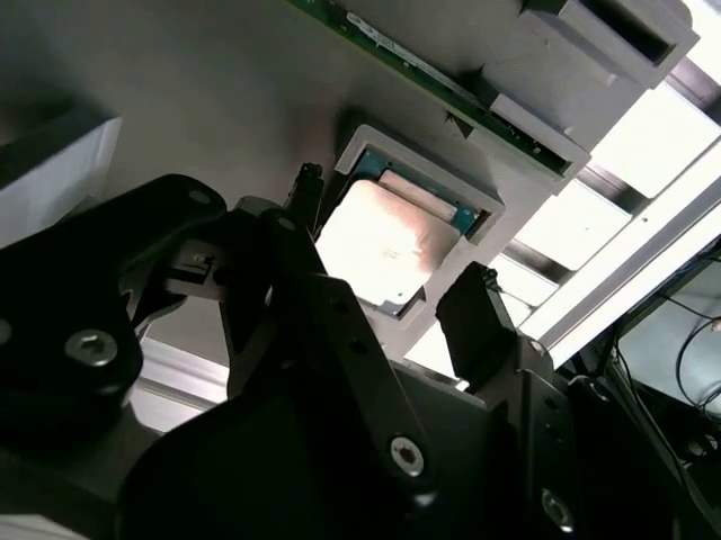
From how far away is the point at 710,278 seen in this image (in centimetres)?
105.4

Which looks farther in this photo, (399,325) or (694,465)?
(694,465)

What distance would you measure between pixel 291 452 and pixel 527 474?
0.123ft

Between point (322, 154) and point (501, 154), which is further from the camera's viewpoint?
point (322, 154)

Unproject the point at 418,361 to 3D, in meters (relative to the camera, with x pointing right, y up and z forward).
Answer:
(0.030, -0.046, 0.221)

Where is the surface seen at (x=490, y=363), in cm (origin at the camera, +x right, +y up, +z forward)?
(3.6, -2.6, 12.1)

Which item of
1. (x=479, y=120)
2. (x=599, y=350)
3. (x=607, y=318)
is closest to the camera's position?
(x=479, y=120)

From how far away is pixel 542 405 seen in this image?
9.0 cm

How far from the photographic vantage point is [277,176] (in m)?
0.157

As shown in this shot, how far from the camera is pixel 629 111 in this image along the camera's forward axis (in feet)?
0.492

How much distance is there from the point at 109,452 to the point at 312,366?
0.106ft

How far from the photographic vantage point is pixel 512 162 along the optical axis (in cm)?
13.2

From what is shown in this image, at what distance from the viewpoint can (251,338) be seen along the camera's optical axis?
0.100 m

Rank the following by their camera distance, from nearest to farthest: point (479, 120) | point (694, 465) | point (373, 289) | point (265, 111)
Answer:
point (479, 120) → point (265, 111) → point (373, 289) → point (694, 465)

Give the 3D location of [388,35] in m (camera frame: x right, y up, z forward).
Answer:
(0.009, 0.068, 0.131)

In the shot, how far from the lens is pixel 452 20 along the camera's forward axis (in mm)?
128

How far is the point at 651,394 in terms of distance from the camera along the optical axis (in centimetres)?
139.9

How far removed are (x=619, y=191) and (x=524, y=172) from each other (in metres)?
0.061

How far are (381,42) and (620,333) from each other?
1267 mm

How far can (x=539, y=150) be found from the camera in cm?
12.9

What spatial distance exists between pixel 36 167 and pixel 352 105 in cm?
8.9

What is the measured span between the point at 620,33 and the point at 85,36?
15.0 centimetres

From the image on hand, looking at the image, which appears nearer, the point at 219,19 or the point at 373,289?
the point at 219,19
